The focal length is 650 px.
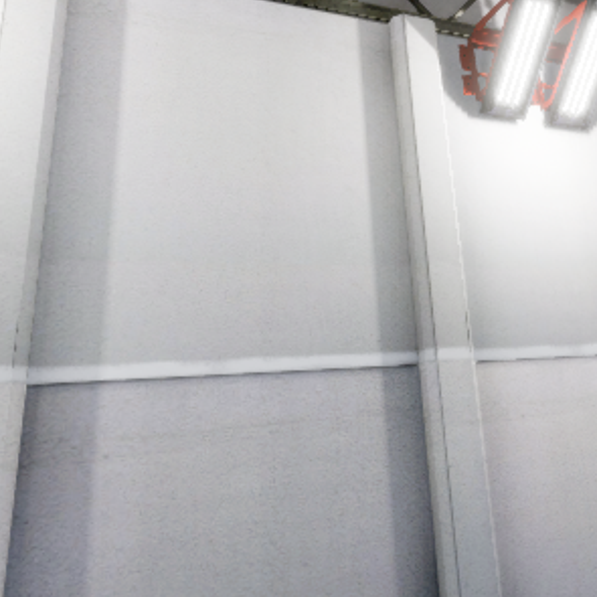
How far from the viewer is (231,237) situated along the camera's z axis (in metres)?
6.31

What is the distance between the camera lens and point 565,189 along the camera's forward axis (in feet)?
25.0

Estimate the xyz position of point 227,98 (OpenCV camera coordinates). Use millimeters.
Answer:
(-710, -2072, 6544)

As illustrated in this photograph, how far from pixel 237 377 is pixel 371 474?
1526 millimetres

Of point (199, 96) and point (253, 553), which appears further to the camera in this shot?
point (199, 96)

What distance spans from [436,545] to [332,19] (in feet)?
18.3

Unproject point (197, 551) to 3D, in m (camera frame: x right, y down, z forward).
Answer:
(-0.74, 1.93, 5.81)

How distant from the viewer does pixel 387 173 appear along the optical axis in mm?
6923

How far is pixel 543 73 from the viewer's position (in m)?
7.88

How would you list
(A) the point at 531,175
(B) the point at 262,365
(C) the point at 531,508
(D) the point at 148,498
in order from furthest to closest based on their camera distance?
1. (A) the point at 531,175
2. (C) the point at 531,508
3. (B) the point at 262,365
4. (D) the point at 148,498

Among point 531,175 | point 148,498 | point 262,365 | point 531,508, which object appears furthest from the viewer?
point 531,175

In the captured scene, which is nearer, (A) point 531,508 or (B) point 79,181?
(B) point 79,181

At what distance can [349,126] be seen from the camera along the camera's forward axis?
6.89 meters

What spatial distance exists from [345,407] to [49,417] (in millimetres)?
2449

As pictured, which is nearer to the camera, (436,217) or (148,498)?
(148,498)

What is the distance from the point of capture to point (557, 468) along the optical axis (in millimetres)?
6873

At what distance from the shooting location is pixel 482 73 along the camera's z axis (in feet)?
24.8

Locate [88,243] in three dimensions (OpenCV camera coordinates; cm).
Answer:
(-177, -53, 595)

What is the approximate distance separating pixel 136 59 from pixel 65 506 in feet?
12.9

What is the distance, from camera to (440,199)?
6781 mm

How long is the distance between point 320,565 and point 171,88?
4562 millimetres

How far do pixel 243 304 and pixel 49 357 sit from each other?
160 cm

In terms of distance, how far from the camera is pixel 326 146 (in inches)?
266
